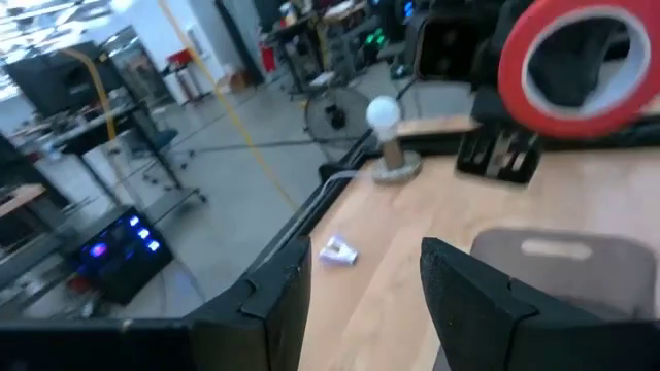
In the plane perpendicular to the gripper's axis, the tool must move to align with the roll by 11.2 centimeters right and 3.9 centimeters up.
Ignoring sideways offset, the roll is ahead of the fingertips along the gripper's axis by 5.3 centimeters.
